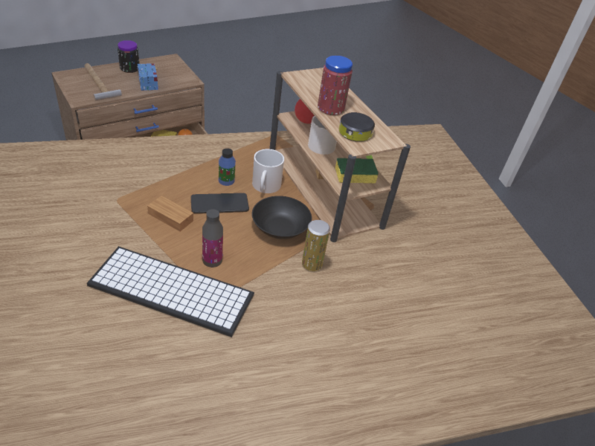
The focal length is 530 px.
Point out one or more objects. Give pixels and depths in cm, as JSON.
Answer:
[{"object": "can", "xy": [356, 126], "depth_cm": 126.5}, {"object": "mug", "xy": [265, 174], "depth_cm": 146.7}, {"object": "sponge", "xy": [361, 170], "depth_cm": 136.7}, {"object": "bowl", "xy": [281, 216], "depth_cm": 145.6}]

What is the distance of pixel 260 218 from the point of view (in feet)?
4.677

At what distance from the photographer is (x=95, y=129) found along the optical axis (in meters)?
2.265

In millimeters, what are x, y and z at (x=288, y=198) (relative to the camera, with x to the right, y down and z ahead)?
(-26, -66, 1458)

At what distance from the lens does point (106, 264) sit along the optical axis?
125.0 cm

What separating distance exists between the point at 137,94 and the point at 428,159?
1294 millimetres

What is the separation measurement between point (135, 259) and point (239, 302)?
0.278 metres

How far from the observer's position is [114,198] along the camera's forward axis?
144.0 centimetres

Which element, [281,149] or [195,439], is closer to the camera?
[195,439]

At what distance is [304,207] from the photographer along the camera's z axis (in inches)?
56.69

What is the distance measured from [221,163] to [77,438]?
788 millimetres

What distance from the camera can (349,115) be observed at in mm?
1299

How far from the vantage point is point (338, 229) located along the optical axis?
4.534 ft

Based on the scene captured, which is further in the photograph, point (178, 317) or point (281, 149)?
point (281, 149)

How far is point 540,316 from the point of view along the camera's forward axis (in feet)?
4.282

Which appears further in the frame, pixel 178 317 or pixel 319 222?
pixel 319 222

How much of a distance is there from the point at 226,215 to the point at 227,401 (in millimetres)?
545

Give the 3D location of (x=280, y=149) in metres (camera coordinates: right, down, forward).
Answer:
(-0.055, -0.232, 1.684)
